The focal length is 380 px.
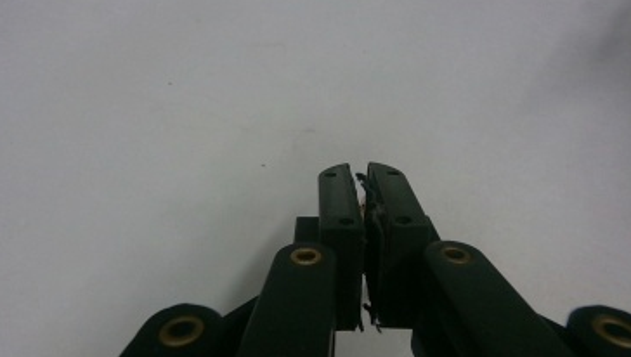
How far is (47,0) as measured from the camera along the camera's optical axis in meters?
0.226

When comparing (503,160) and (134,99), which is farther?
(134,99)

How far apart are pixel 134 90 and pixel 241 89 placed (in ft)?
0.174

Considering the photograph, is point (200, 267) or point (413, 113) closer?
point (200, 267)

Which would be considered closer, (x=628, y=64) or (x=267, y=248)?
(x=267, y=248)

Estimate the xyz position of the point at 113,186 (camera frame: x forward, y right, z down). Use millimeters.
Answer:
(158, -84, 3)

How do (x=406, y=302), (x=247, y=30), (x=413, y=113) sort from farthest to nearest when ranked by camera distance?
(x=247, y=30) → (x=413, y=113) → (x=406, y=302)

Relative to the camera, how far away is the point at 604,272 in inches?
5.17

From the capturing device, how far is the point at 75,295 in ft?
0.442

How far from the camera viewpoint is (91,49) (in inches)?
8.00

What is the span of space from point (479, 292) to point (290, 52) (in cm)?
16.4

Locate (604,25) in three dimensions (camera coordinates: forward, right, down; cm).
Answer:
(19.8, 15.5, -8.2)

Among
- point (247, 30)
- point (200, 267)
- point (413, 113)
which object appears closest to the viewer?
point (200, 267)

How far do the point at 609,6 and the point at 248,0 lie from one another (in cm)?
20.3

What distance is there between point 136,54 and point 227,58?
0.049 metres

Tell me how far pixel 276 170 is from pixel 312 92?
0.046 metres

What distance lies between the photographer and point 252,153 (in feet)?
0.539

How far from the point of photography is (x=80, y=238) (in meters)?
0.146

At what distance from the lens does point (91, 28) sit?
0.696 feet

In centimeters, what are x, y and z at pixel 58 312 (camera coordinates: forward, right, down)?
(13.2, -9.0, 4.7)

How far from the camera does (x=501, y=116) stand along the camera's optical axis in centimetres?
16.9

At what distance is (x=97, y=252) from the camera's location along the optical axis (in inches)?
5.64

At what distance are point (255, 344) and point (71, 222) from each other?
133mm
